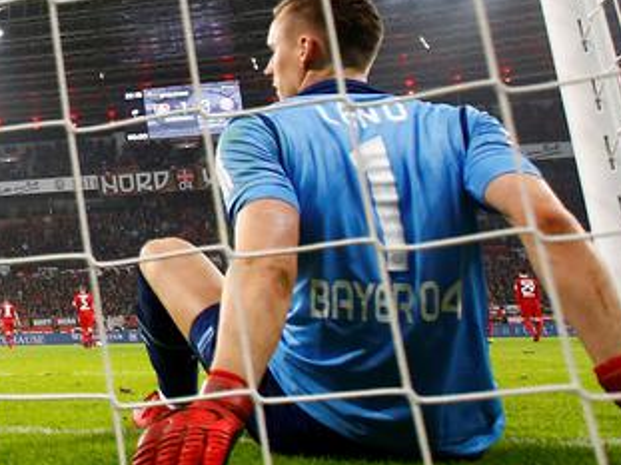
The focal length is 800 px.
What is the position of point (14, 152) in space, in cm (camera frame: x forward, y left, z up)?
(2669, 1018, 275)

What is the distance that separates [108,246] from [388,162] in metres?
22.7

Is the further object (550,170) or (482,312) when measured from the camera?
(550,170)

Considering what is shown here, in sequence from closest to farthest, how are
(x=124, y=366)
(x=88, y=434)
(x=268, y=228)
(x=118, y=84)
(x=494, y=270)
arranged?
(x=268, y=228)
(x=88, y=434)
(x=124, y=366)
(x=494, y=270)
(x=118, y=84)

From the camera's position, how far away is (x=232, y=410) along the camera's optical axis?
1.87 meters

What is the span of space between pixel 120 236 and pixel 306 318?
904 inches

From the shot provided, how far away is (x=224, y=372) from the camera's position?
1784 millimetres

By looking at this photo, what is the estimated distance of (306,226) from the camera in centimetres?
206

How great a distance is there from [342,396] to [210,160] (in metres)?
0.53

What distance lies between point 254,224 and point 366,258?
1.11 ft

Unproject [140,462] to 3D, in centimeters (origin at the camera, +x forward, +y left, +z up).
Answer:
(193, 42, -56)

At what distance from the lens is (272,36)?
7.53 feet

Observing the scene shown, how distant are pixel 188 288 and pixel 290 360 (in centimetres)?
36

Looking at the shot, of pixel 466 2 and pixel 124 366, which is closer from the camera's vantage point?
pixel 124 366

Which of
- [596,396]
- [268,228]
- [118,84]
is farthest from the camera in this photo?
[118,84]

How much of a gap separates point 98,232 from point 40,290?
10.8 feet

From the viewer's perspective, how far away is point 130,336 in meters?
18.6

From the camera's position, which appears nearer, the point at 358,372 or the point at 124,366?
the point at 358,372

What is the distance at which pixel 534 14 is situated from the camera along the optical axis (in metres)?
20.6

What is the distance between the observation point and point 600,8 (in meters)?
2.27

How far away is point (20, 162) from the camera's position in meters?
26.4

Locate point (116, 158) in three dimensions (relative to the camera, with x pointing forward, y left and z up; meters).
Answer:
(26.04, 6.46, 2.45)

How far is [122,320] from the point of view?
2042 cm
